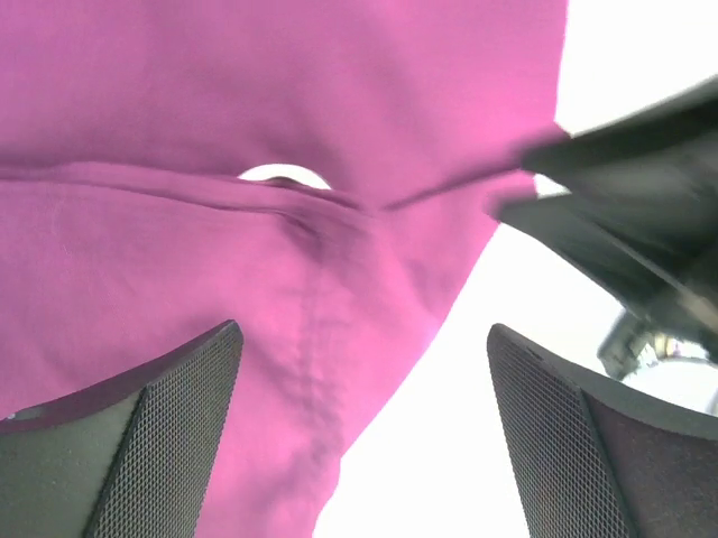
The Euclidean distance from the gripper fingertips to the purple cloth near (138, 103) is 156 millimeters.
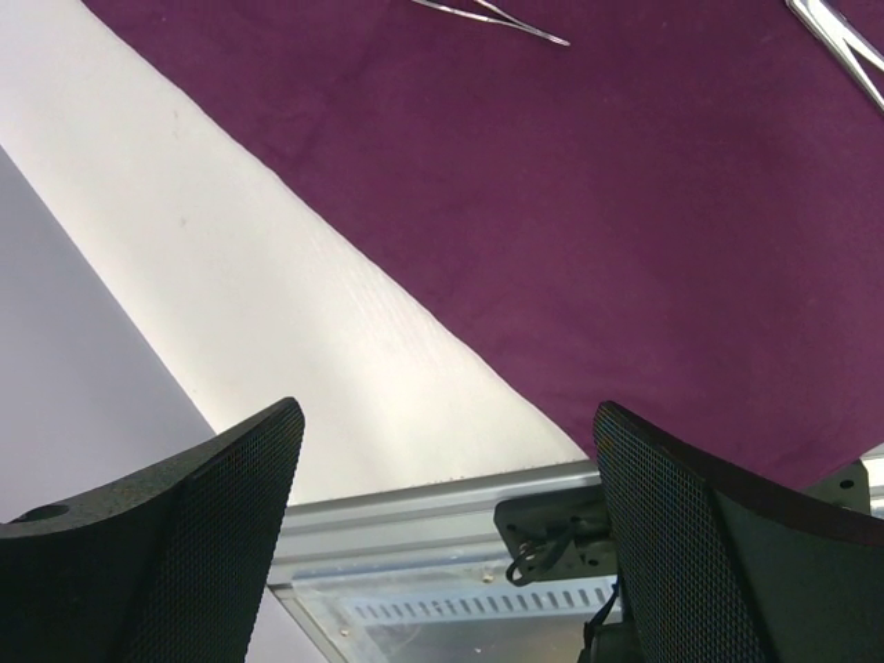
The Euclidean distance from the gripper fingertips to the tweezers near (522, 26) is 146 millimeters.
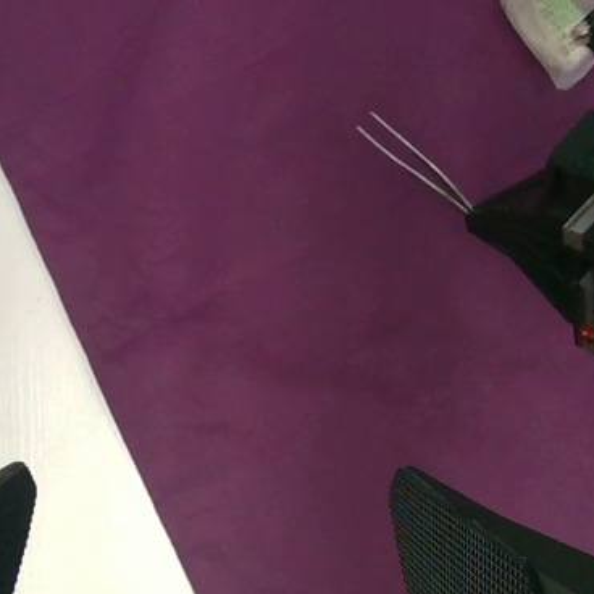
The Euclidean distance from the gripper fingertips to the purple cloth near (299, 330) is 237 millimeters.
